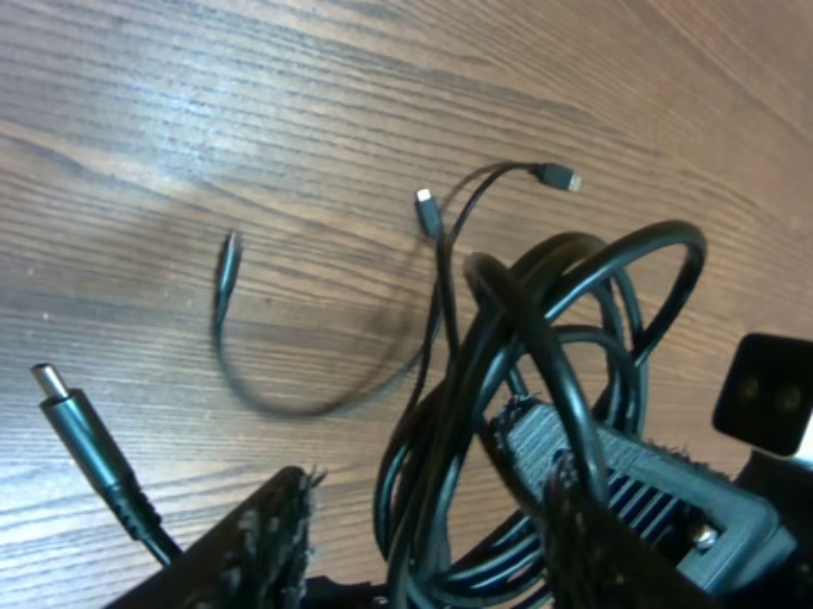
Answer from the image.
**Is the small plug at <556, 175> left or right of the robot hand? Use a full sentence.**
The lateral correction needed for the small plug at <556, 175> is to the right.

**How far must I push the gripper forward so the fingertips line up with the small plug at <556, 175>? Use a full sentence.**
Only counting the approach direction, the small plug at <556, 175> is forward of the fingertip plane by 33.8 centimeters.

